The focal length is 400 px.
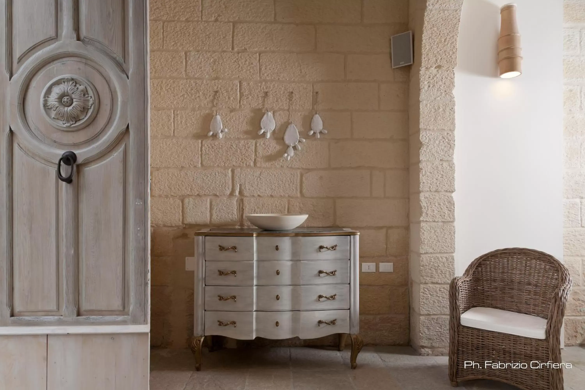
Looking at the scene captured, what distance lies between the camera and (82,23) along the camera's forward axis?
188 cm

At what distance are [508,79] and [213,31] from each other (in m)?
2.39

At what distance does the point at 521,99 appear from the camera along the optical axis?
3158 millimetres

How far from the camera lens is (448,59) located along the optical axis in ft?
10.0

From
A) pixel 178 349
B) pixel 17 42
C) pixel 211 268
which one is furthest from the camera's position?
pixel 178 349

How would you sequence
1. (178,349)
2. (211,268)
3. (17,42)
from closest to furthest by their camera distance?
(17,42) → (211,268) → (178,349)

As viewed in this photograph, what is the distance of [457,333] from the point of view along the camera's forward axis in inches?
98.8

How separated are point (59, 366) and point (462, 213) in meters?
2.85

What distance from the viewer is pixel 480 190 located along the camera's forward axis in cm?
317

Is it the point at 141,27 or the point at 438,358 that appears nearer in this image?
the point at 141,27

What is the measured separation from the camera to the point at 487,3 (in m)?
3.15

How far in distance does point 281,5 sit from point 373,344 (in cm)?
286

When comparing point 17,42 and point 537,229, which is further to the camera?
point 537,229

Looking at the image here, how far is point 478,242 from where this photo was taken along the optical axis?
3.16 meters

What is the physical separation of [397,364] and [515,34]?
8.56 feet

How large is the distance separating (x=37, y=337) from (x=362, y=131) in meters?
2.56

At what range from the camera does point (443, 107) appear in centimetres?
306

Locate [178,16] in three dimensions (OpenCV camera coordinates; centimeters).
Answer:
(-91, -143, 319)

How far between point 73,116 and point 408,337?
9.37 ft

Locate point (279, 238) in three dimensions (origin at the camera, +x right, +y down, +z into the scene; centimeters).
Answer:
(-9, 29, 271)

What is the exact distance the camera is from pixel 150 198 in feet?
9.91

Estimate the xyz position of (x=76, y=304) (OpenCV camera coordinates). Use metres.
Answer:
(-1.03, 0.52, 1.90)

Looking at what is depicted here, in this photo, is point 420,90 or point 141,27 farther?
point 420,90
